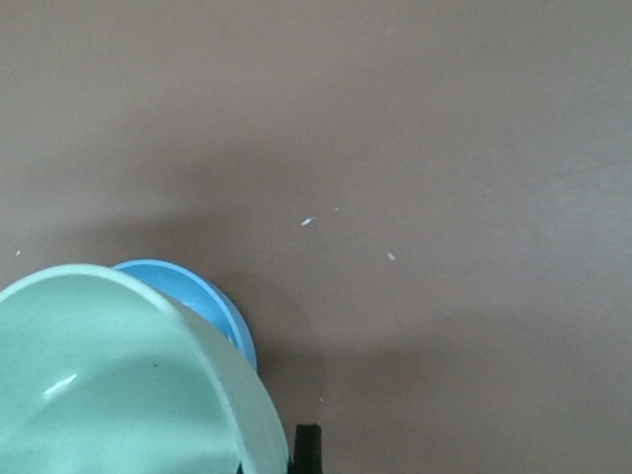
The additional distance from the camera to pixel (525, 238), beyond pixel (130, 415), is 0.097 meters.
Given pixel (95, 62) and pixel (476, 326), the farther one from the lens is pixel (95, 62).
The camera sees pixel (114, 90) at a depth of 0.370 meters.
In camera coordinates, pixel (201, 35) has a depth of 0.355 meters.
The estimated depth of pixel (140, 277) from the camera is 0.275 meters.
Taking depth into account, pixel (95, 62) and pixel (525, 238) are 0.315 meters apart.
